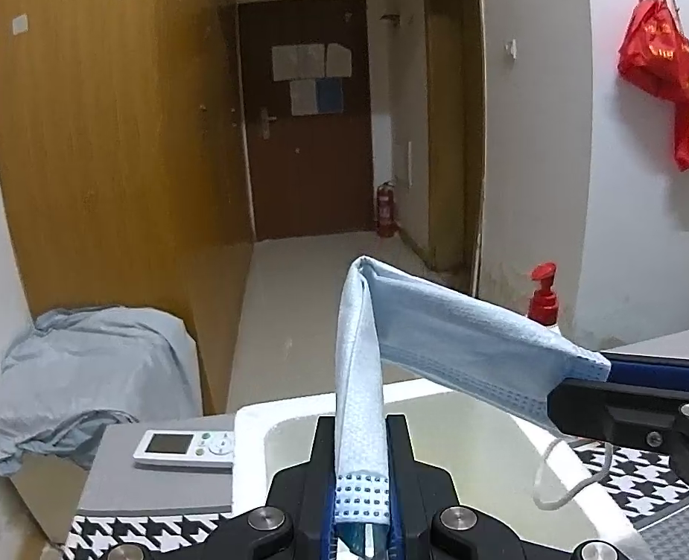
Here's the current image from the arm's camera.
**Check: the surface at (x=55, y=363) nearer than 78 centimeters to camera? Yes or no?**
no

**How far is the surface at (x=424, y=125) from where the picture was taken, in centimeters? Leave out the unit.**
281.9

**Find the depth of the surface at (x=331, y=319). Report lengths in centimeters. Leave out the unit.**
246.8

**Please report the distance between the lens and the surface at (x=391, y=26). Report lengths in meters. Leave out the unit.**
3.232

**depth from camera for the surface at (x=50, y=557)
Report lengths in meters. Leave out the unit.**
0.987

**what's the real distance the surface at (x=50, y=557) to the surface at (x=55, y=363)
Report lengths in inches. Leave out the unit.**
24.1

